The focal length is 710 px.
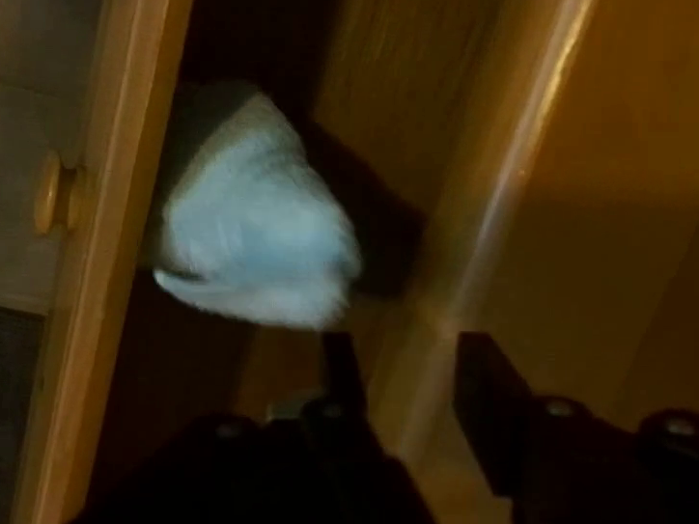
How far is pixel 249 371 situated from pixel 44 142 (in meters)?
0.639

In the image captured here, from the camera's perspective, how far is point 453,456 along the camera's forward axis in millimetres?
267

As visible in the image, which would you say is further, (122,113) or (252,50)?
(252,50)

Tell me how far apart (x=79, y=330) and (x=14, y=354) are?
0.825 m

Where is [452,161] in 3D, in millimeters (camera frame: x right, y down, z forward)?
(36, -36, 260)

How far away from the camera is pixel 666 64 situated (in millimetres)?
238

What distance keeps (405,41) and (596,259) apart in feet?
0.875

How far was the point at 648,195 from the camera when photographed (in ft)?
0.838

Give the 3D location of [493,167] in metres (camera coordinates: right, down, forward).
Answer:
(0.046, -0.031, 0.238)

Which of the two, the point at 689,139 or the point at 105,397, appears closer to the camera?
the point at 689,139

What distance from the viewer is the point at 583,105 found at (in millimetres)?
232

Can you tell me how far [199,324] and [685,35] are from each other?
345 millimetres

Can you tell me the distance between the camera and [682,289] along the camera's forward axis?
28.1 centimetres

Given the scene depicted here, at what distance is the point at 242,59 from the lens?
43.5cm

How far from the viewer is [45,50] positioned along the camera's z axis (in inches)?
37.07

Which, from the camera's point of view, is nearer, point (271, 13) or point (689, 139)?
point (689, 139)

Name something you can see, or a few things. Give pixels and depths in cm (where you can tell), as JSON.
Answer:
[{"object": "open drawer", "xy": [108, 228], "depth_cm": 30.6}, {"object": "towel", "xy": [258, 228]}]

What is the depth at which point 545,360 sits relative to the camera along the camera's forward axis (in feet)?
0.873
